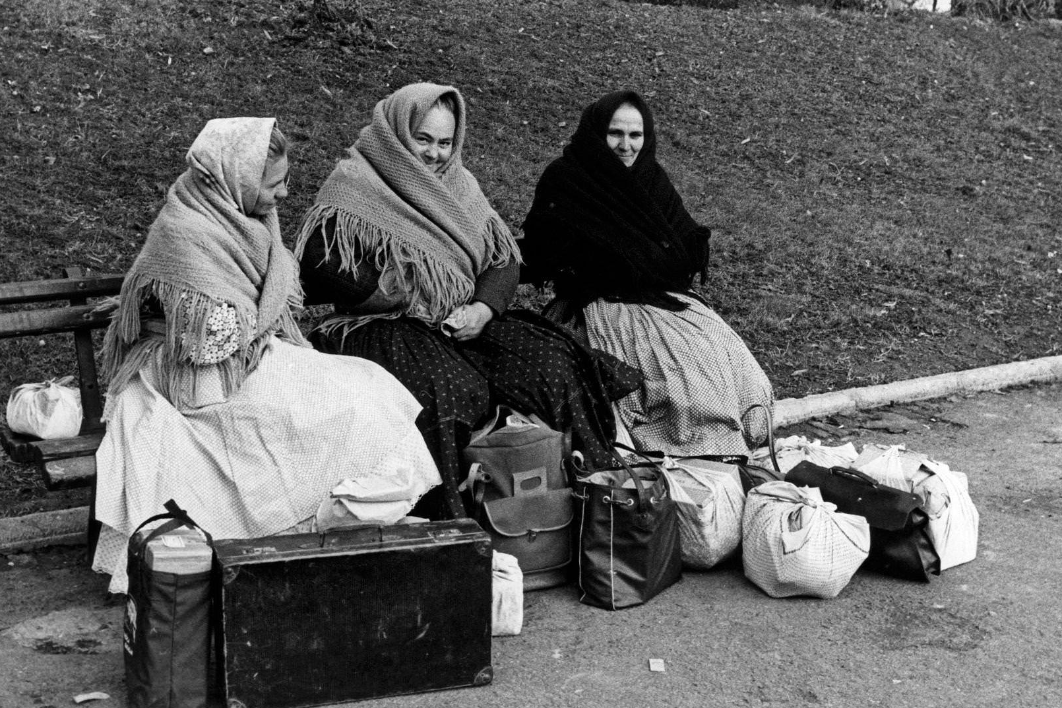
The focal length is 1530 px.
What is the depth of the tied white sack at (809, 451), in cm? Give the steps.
Edges: (749, 461), (857, 450)
True span ≈ 37.2 cm
Apparent span = √((857 - 749)² + (461 - 450)²) = 109 px
Distance = focal length × true span / apparent span = 1530 × 37.2 / 109 = 522.2 cm
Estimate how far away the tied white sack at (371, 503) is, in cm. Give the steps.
Edges: (319, 507), (416, 497)
True span ≈ 26.4 cm
Apparent span = √((416 - 319)² + (507 - 497)²) = 98 px
Distance = focal length × true span / apparent span = 1530 × 26.4 / 98 = 412.2 cm
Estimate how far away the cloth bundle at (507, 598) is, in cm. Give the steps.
Edges: (508, 554), (507, 635)
True span ≈ 22.2 cm
Apparent span = √((508 - 507)² + (635 - 554)²) = 81 px
Distance = focal length × true span / apparent span = 1530 × 22.2 / 81 = 419.3 cm
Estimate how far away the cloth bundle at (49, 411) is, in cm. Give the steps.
Edges: (6, 409), (82, 409)
True span ≈ 23.0 cm
Apparent span = 82 - 6 = 76 px
Distance = focal length × true span / apparent span = 1530 × 23.0 / 76 = 463.0 cm
